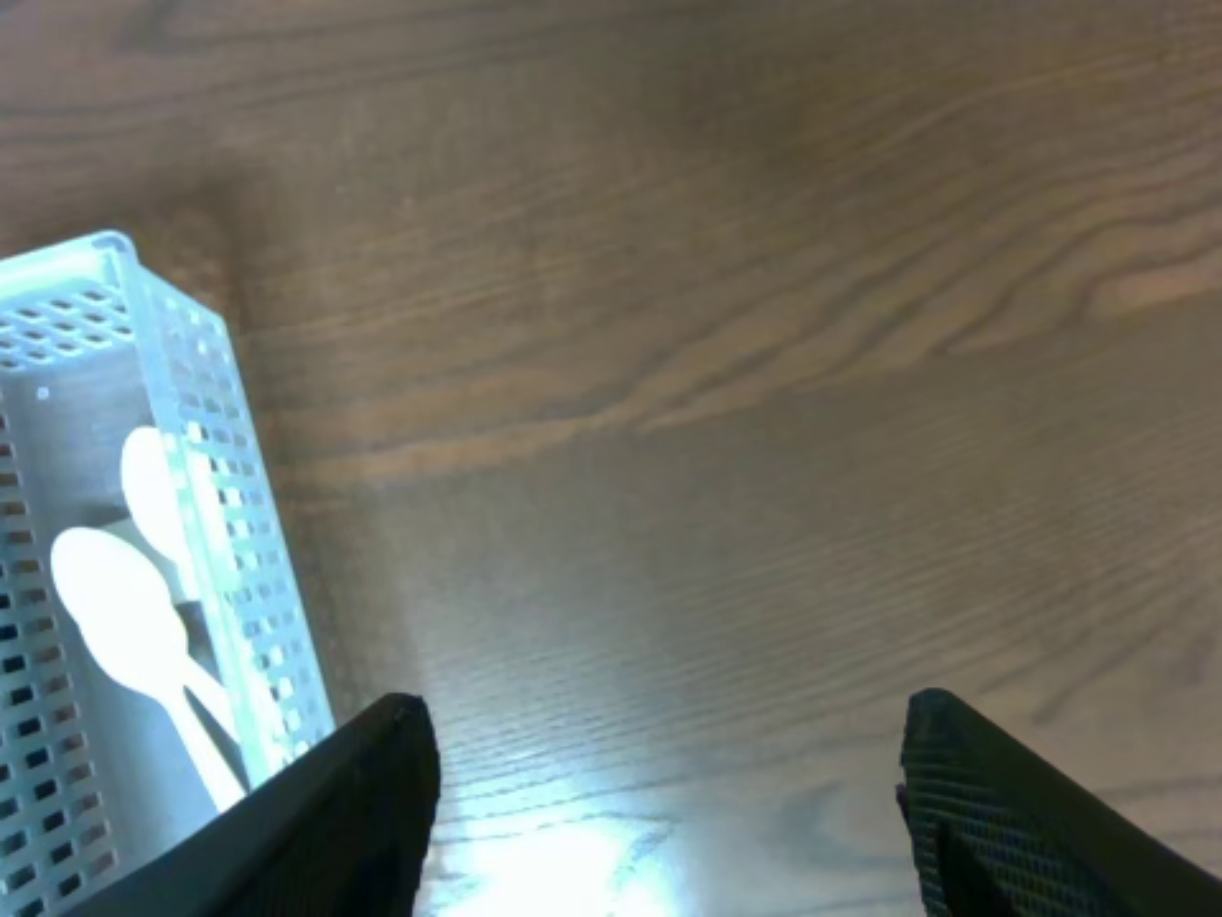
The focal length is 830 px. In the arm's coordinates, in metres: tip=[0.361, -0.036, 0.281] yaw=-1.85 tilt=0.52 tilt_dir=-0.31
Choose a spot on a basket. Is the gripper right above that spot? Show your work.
Basket: pixel (230, 485)
Spot straight below the gripper: (642, 587)
Offset right in the picture ~ -0.172 m
Offset up in the picture ~ 0.043 m
Picture right, in the arm's axes = (cos(yaw), sin(yaw)) = (cos(-1.85), sin(-1.85)) = (-0.276, -0.961)
Picture up, in the arm's axes = (-sin(yaw), cos(yaw)) = (0.961, -0.276)
Move = offset right * picture right + offset up * picture up = -0.172 * (-0.276, -0.961) + 0.043 * (0.961, -0.276) = (0.089, 0.153) m
Target = tip + move = (0.361, -0.036) + (0.089, 0.153) = (0.450, 0.117) m
Distance to move = sqrt(0.089**2 + 0.153**2) = 0.177 m
Lined up (within 0.02 m)? 0.177 >= 0.02, so no
